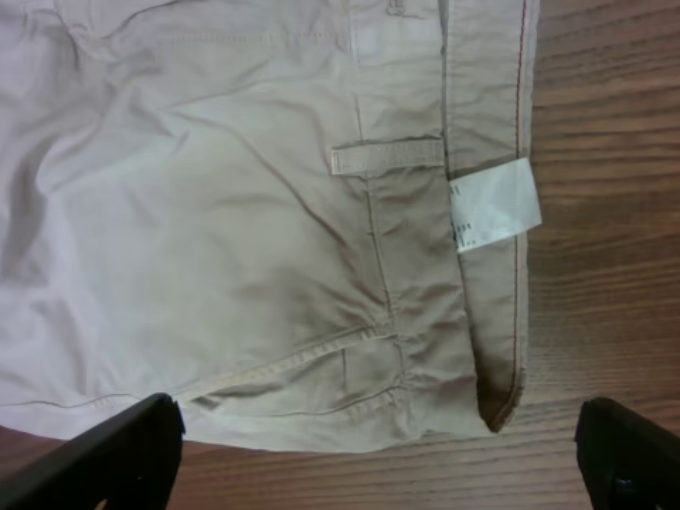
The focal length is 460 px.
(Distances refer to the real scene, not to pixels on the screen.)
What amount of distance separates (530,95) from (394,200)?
0.269ft

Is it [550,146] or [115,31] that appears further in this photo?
[115,31]

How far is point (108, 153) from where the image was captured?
271 millimetres

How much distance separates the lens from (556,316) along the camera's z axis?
0.776ft

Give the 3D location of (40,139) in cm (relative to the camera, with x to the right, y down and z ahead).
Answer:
(-17.2, -6.7, 27.8)

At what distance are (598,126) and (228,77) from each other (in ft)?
0.601

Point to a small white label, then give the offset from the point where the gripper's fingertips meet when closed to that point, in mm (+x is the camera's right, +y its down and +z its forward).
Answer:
[497, 206], offset (72, -59, 131)

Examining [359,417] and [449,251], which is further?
[359,417]

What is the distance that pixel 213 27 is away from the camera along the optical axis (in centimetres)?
23.4

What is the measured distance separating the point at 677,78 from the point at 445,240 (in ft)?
0.415

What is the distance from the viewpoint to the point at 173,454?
0.096m

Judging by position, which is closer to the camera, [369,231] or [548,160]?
[548,160]

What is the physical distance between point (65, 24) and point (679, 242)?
333mm

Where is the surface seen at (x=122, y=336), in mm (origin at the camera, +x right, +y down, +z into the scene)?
(-139, 52, 307)

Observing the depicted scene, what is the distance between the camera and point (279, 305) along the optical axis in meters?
0.272

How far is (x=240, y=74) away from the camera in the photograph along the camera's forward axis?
23.8 cm

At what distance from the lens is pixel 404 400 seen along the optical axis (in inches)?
9.85

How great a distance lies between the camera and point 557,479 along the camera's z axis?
0.267 metres
